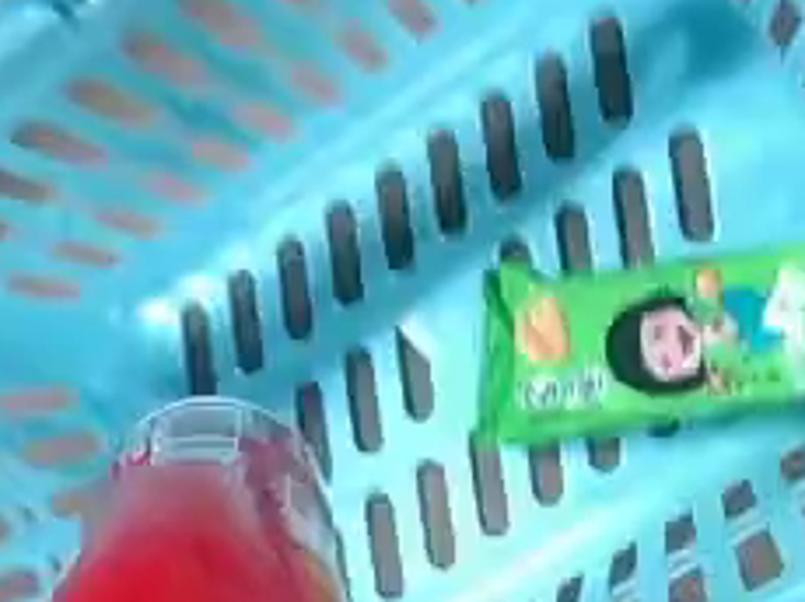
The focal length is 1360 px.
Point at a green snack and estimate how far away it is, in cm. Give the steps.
Position in the image: (775, 327)
Endpoints: (679, 262), (693, 419)
Apparent size = √((693 − 679)² + (419 − 262)²) = 158 px
Real size ≈ 4.8 cm
Depth = focal length × real size / apparent size = 1360 × 4.8 / 158 = 41.3 cm
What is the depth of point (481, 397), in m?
0.443
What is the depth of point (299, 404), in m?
0.487
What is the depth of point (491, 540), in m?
0.466
